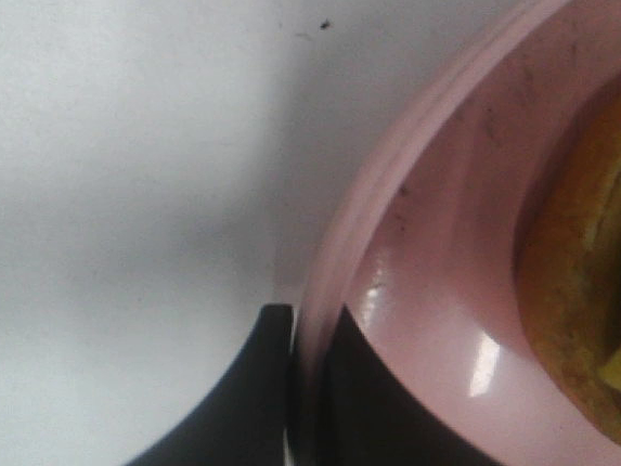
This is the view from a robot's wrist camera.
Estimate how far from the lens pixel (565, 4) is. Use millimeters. Approximately 114 millimeters
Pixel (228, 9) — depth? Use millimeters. Approximately 110 millimeters
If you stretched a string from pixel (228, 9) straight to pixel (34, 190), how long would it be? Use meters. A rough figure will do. Approximately 0.06 meters
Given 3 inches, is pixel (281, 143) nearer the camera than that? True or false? False
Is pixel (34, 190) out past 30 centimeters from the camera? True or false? False
